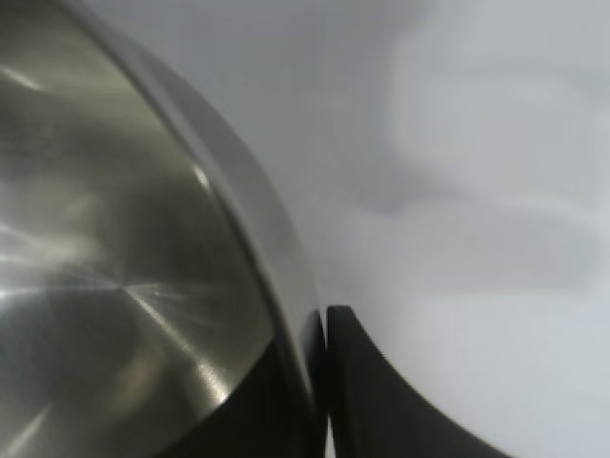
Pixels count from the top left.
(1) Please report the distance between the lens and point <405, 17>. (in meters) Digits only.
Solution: 0.201
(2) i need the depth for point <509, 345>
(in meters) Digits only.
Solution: 0.193
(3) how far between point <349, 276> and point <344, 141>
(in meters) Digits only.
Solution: 0.059
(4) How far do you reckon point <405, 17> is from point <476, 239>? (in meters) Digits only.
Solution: 0.095
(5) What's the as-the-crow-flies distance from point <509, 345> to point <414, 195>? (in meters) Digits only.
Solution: 0.070
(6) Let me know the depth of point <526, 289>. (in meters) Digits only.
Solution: 0.189
